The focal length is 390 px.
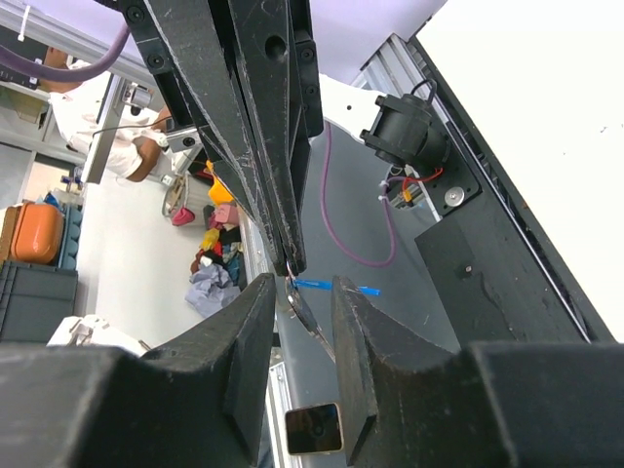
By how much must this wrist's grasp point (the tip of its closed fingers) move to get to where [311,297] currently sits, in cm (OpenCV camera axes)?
(0.6, 10.9, 60.5)

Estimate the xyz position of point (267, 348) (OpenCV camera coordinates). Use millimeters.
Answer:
(-13, 36, 118)

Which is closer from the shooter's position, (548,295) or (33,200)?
(548,295)

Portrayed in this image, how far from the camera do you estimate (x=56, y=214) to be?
2407 millimetres

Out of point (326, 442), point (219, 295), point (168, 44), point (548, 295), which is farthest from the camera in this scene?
point (219, 295)

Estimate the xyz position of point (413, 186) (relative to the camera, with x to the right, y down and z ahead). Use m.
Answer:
(0.165, -0.073, 0.608)

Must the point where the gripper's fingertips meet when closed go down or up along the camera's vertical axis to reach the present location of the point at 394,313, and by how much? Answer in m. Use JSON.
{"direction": "down", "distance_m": 0.106}

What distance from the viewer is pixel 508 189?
1.636 feet

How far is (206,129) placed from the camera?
178mm

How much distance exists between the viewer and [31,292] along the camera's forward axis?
1.989m

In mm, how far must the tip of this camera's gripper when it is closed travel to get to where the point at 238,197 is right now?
56

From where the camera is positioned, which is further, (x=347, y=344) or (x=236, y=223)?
(x=236, y=223)

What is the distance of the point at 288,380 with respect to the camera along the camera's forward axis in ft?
2.480

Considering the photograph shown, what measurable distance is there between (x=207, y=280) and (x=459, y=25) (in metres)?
2.305

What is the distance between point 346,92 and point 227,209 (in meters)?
2.417

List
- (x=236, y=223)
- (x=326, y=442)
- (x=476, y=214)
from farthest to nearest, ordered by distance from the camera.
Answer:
1. (x=236, y=223)
2. (x=326, y=442)
3. (x=476, y=214)

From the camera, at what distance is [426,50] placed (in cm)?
66.7

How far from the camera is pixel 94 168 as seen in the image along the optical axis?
858 mm

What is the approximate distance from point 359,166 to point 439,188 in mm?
197

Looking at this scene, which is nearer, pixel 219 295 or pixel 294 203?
pixel 294 203

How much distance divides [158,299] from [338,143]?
2.130 meters

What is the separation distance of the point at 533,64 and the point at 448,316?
358 millimetres

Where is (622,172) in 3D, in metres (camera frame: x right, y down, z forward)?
(0.334, -0.065, 0.406)

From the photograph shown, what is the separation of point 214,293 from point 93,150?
1.862 metres

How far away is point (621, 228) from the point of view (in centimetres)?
39.5

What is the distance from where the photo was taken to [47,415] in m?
0.030

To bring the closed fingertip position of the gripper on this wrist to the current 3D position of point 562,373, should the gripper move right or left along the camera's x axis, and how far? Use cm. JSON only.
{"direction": "right", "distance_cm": 2.4}
